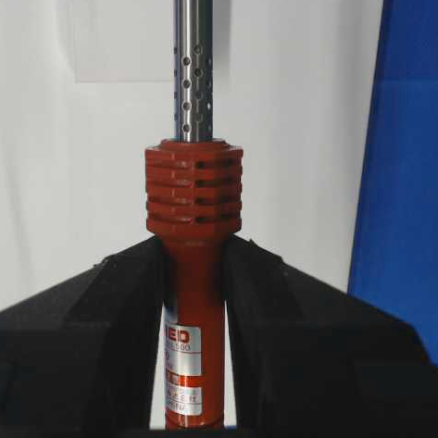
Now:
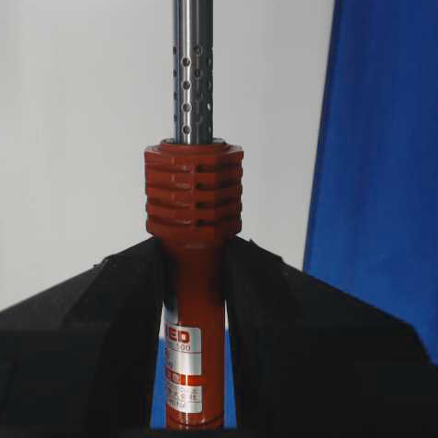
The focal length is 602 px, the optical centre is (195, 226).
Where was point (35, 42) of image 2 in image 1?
[94, 146]
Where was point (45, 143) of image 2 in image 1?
[99, 240]
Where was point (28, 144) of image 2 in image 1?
[83, 241]
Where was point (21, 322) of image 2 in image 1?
on the gripper
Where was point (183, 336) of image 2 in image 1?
moved
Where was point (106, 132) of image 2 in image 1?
hidden
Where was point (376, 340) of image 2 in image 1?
on the gripper
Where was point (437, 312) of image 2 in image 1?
out of view
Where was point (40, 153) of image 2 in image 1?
[94, 249]
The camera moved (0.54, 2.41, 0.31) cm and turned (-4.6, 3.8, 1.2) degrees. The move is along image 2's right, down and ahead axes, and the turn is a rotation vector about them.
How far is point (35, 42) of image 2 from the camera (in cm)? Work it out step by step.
In image 1: (94, 146)
Lens distortion: small
With the camera's turn undone = (94, 146) rotated by (4.6, -3.8, -1.2) degrees = (48, 97)
Disparity in y = 97 - 42 = 55 px
Pixels from centre = 97 - 226 = -129 px
Depth = (focal length * move down - pixels from centre * move ahead) / disparity = (602 * 2.41 - (-129) * 0.31) / 55 = (1450.82 - (-39.99)) / 55 = 1490.81 / 55 = 27.1 cm
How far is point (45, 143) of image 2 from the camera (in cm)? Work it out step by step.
In image 1: (99, 240)
Lens distortion: small
With the camera's turn undone = (99, 240) rotated by (4.6, -3.8, -1.2) degrees = (57, 194)
Disparity in y = 194 - 143 = 51 px
Pixels from centre = 194 - 226 = -32 px
Depth = (focal length * move down - pixels from centre * move ahead) / disparity = (602 * 2.41 - (-32) * 0.31) / 51 = (1450.82 - (-9.92)) / 51 = 1460.74 / 51 = 28.6 cm
